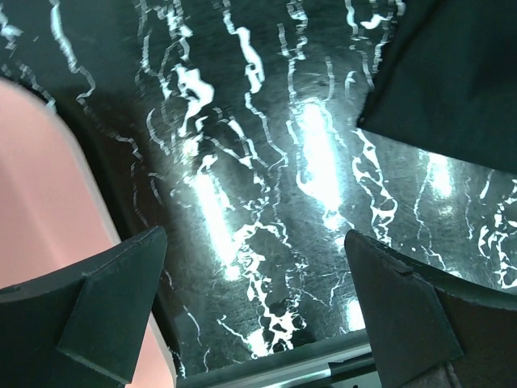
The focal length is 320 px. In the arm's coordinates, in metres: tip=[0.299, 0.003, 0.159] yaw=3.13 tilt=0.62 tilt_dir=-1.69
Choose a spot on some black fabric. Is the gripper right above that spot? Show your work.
Black fabric: pixel (442, 99)
Going straight down, the gripper lands at: (244, 178)
Gap right in the image ≈ 0.174 m
Gap up in the image ≈ 0.074 m
Image right, in the arm's axes = (cos(yaw), sin(yaw)) = (cos(3.13), sin(3.13)) = (-1.000, 0.012)
Image up, in the arm's axes = (-sin(yaw), cos(yaw)) = (-0.012, -1.000)
Move = gap right × image right + gap up × image up = 0.174 × (-1.000, 0.012) + 0.074 × (-0.012, -1.000) = (-0.175, -0.072) m
New position = tip + move = (0.299, 0.003) + (-0.175, -0.072) = (0.124, -0.069) m
Length of the move = √((-0.175)² + (-0.072)²) = 0.189 m
Lined up (within 0.02 m)? 0.189 ≥ 0.02, so no
